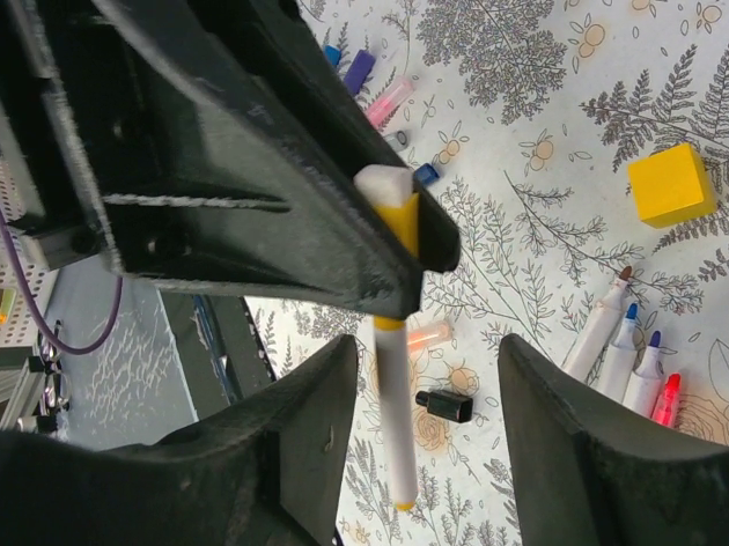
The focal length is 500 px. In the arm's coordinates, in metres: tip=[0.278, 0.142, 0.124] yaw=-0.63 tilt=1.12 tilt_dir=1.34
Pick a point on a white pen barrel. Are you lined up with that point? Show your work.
White pen barrel: at (392, 340)
Where the gripper would land, going straight down: (426, 344)
Error right in the image ≈ 0.008 m, ignoring height (the point only appears left of the landing spot because of the viewpoint)
Error up in the image ≈ 0.001 m
Image right, in the arm's axes = (cos(yaw), sin(yaw)) = (cos(-0.63), sin(-0.63)) = (0.808, -0.589)
Image up, in the arm's axes = (-sin(yaw), cos(yaw)) = (0.589, 0.808)
Move = error right × image right + error up × image up = 0.008 × (0.808, -0.589) + 0.001 × (0.589, 0.808) = (0.007, -0.004) m
Target = tip + move = (0.278, 0.142) + (0.007, -0.004) = (0.285, 0.138) m
Length of the move = √(0.007² + (-0.004)²) = 0.008 m
Lined up (within 0.02 m)? 0.008 < 0.02, so yes
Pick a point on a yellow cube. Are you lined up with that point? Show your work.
Yellow cube: at (668, 176)
Where the gripper would land, going straight down: (426, 344)
Error right in the image ≈ 0.047 m
Error up in the image ≈ 0.065 m
Image right, in the arm's axes = (cos(yaw), sin(yaw)) = (cos(-0.63), sin(-0.63)) = (0.808, -0.589)
Image up, in the arm's axes = (-sin(yaw), cos(yaw)) = (0.589, 0.808)
Move = error right × image right + error up × image up = 0.047 × (0.808, -0.589) + 0.065 × (0.589, 0.808) = (0.076, 0.025) m
Target = tip + move = (0.278, 0.142) + (0.076, 0.025) = (0.354, 0.167) m
Length of the move = √(0.076² + 0.025²) = 0.080 m
Lined up (within 0.02 m)? 0.080 ≥ 0.02, so no
